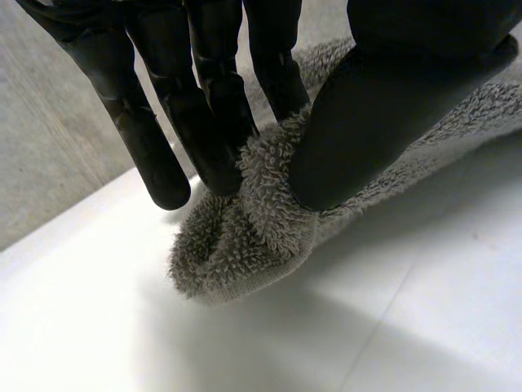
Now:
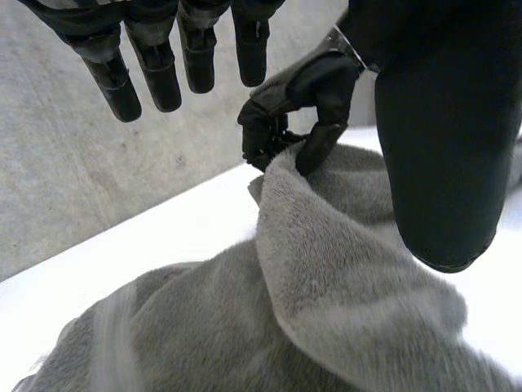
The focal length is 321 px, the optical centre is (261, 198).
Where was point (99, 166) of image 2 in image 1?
[73, 111]
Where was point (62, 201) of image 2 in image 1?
[34, 159]
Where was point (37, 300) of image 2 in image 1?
[24, 282]
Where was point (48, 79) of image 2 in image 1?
out of view
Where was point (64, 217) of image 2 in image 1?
[41, 179]
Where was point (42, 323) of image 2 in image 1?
[33, 309]
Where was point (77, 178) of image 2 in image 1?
[48, 128]
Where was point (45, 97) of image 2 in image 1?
out of view
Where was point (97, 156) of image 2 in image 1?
[68, 98]
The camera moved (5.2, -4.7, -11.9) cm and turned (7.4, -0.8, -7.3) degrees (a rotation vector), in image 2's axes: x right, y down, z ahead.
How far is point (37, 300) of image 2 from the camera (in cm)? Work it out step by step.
Same point in image 1: (24, 282)
Lens distortion: small
Corrected for the turn = (24, 282) rotated by (-7.4, 0.8, 7.3) degrees = (11, 295)
Disparity in x = 11 - 37 = -26 px
Pixels from centre = 11 - 261 = -250 px
Depth = (focal length * move right - pixels from centre * move ahead) / disparity = (321 * 5.2 - (-250) * (-11.9)) / (-26) = (1669.2 - 2975) / (-26) = -1305.8 / (-26) = 50.2 cm
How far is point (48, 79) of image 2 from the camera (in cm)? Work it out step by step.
Same point in image 1: out of view, so can't triangulate
Estimated depth: about 59.3 cm
